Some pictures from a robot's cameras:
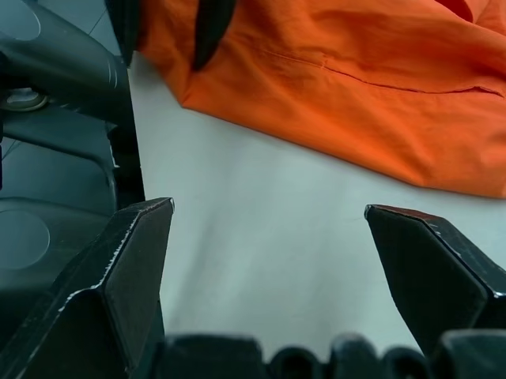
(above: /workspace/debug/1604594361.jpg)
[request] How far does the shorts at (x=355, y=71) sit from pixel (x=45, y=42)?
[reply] 12.7 inches
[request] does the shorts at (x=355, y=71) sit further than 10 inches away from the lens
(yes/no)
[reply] No
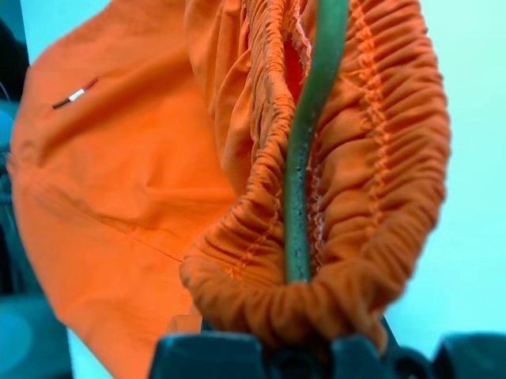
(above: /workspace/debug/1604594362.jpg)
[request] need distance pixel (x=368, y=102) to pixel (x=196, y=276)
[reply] 2.6 inches
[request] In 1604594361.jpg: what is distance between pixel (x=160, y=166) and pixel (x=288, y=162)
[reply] 3.2 inches
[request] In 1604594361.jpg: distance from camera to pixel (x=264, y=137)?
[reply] 8.1 inches
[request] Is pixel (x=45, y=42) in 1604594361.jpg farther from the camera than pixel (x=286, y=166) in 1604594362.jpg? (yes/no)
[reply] Yes
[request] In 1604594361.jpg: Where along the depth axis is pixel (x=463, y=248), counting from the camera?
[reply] 2.5 inches
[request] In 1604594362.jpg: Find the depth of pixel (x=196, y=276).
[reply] 3.2 inches
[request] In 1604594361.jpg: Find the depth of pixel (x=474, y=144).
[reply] 7.8 inches
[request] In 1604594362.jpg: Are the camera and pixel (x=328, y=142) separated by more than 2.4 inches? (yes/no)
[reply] Yes
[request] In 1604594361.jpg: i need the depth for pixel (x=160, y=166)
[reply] 7.6 inches
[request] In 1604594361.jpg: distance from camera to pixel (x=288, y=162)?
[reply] 8.0 inches
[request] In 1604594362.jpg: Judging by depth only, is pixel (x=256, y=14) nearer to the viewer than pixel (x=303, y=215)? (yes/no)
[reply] No
